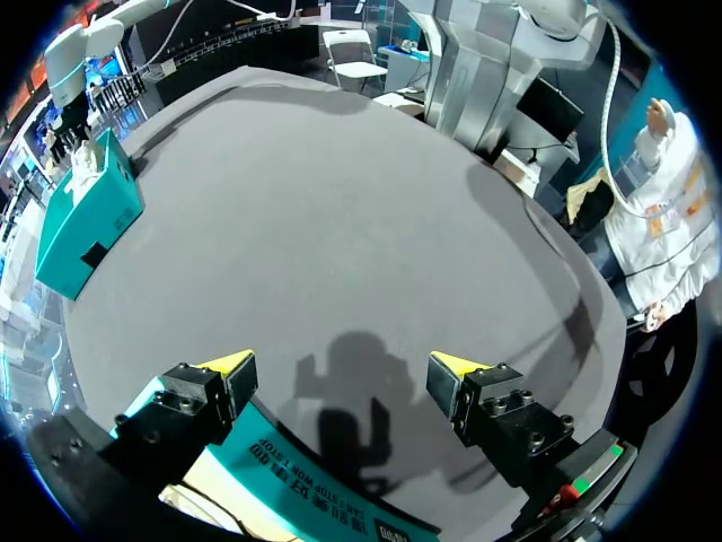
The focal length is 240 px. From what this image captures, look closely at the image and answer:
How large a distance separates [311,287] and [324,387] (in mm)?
127

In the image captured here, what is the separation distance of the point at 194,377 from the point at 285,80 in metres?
0.846

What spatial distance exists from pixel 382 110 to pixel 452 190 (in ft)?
0.956

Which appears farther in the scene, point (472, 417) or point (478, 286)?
point (478, 286)

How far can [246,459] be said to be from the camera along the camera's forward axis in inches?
5.07

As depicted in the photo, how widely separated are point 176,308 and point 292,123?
443 mm

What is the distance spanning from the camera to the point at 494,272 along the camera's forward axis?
12.79 inches

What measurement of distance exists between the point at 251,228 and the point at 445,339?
1.040ft

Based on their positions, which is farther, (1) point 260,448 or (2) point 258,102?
(2) point 258,102

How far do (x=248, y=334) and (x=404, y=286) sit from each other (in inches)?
8.31

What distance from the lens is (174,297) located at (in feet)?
0.928

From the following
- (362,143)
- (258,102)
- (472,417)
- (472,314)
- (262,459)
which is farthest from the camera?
(258,102)

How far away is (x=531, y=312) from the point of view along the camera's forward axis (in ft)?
0.985

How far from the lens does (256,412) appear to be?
0.733ft

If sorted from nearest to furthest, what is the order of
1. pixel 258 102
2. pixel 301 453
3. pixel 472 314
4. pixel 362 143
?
pixel 301 453, pixel 472 314, pixel 362 143, pixel 258 102

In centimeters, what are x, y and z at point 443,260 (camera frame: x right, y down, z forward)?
(13.1, -1.4, 32.9)

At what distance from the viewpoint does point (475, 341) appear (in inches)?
11.10

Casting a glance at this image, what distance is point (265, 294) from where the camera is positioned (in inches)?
11.66

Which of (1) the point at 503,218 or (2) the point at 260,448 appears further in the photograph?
(1) the point at 503,218

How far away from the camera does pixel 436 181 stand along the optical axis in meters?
0.394

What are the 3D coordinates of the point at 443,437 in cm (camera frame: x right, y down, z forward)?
(11.3, 20.9, 22.9)

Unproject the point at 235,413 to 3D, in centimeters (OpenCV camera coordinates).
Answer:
(-5.0, 6.0, 7.8)

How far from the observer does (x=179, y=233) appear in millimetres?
327
